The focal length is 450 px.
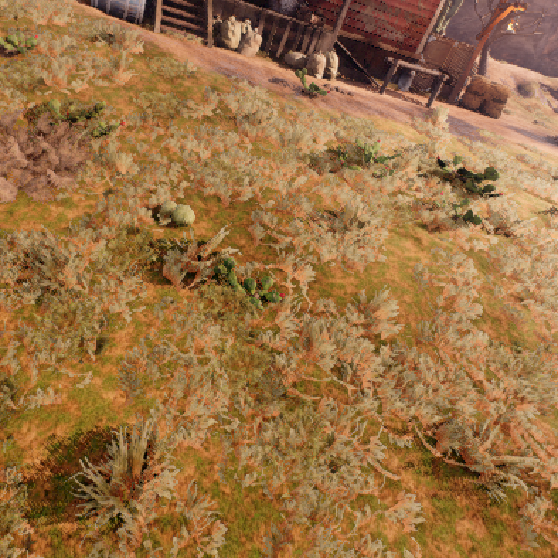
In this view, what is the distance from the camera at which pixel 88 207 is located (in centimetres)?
440

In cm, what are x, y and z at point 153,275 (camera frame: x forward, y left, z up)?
(410, 118, 5)

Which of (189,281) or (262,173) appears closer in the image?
(189,281)

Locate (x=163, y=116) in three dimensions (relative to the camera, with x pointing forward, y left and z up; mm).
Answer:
(5890, 1609, 2259)

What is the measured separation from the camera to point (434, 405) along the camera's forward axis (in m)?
4.07

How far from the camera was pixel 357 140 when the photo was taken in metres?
6.67

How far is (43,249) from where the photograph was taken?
3.57 metres

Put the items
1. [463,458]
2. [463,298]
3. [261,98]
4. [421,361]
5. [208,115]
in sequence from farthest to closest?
[261,98], [208,115], [463,298], [421,361], [463,458]

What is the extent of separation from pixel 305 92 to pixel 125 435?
7.47 meters

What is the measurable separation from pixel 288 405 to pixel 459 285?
2503 mm

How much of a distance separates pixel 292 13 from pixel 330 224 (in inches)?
349

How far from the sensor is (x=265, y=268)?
15.2ft

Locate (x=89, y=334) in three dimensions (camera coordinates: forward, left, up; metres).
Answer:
(3.45, 1.49, -0.43)

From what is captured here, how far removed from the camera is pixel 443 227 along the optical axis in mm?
6092

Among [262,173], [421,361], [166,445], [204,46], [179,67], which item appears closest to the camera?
[166,445]

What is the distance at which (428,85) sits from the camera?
15383 mm

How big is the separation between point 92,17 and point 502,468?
8.38 meters

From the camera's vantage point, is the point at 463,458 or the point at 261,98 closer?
the point at 463,458

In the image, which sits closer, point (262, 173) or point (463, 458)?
point (463, 458)

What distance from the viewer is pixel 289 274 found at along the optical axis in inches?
180

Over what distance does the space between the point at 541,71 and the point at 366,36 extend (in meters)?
16.6

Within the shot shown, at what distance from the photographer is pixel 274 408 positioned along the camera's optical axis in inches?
142

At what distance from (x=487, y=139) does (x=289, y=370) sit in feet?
30.8
